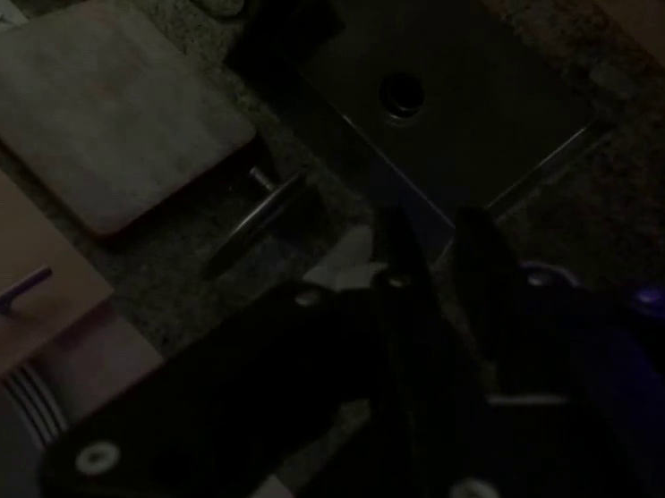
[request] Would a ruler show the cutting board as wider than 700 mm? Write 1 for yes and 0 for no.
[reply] 0
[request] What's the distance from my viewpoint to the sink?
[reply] Roughly 1148 mm.
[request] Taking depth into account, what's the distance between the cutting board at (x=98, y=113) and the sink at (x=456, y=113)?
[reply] Close to 605 mm.
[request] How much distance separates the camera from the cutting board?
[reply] It's roughly 1072 mm from the lens.
